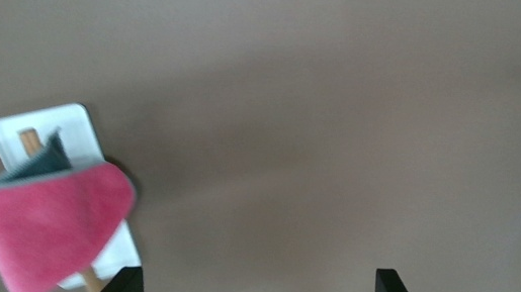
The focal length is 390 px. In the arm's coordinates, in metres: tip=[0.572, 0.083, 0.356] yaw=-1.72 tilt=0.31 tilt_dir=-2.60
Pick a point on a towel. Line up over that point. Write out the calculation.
Towel: pixel (45, 228)
Going straight down, the gripper lands at: (219, 86)
Error right in the picture ≈ -0.189 m
Error up in the picture ≈ -0.107 m
Picture right, in the arm's axes = (cos(yaw), sin(yaw)) = (cos(-1.72), sin(-1.72)) = (-0.149, -0.989)
Picture up, in the arm's axes = (-sin(yaw), cos(yaw)) = (0.989, -0.149)
Move = error right × picture right + error up × picture up = -0.189 × (-0.149, -0.989) + (-0.107) × (0.989, -0.149) = (-0.078, 0.203) m
New position = tip + move = (0.572, 0.083) + (-0.078, 0.203) = (0.494, 0.286) m
Length of the move = √((-0.078)² + 0.203²) = 0.217 m
Lined up before moving (within 0.02 m)? 0.217 ≥ 0.02, so no
